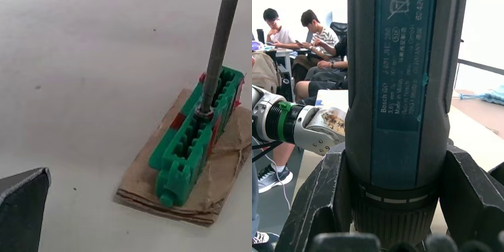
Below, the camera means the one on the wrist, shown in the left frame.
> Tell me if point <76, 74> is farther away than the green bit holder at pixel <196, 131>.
yes
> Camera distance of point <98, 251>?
0.094 m
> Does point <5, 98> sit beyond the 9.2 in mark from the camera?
no
